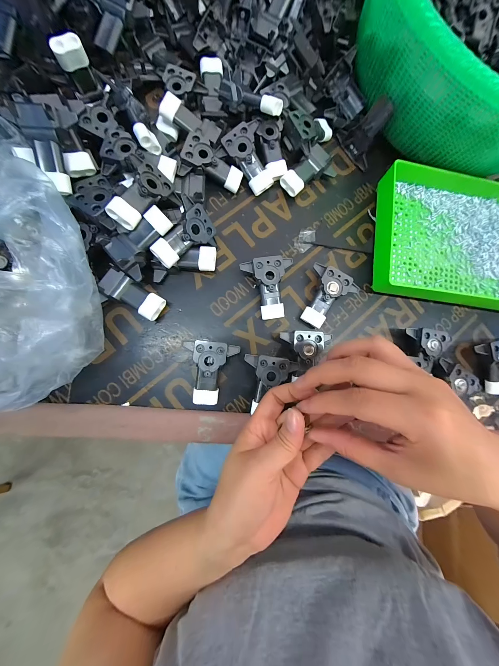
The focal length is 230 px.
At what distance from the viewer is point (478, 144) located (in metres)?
0.235

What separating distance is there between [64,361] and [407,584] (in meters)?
0.334

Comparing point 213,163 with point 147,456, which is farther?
point 147,456

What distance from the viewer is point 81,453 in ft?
2.761

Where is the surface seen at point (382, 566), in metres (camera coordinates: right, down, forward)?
(0.116, 0.203, 0.200)

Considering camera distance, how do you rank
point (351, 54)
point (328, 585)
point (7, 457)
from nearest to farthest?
point (328, 585) < point (351, 54) < point (7, 457)

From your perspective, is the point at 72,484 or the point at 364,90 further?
the point at 72,484

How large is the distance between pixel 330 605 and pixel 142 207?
373 mm

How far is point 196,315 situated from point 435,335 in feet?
0.891

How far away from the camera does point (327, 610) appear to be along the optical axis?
0.178m

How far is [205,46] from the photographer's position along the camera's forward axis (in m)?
0.253

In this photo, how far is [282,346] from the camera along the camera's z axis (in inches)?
10.31

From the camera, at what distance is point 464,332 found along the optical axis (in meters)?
0.295

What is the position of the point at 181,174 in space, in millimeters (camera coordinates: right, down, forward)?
(-73, -170, 247)

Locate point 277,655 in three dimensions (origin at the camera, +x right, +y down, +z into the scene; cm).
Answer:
(2.0, 22.6, 16.1)

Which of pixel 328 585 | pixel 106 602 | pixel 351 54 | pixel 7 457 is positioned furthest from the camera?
pixel 7 457

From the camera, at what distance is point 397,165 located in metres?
0.256

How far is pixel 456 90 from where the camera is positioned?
204 millimetres

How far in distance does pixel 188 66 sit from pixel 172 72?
5.5 cm

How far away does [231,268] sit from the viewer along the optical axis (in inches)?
10.42

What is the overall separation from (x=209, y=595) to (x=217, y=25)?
0.573m

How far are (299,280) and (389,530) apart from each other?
0.318 metres

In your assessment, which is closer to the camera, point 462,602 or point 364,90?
point 462,602
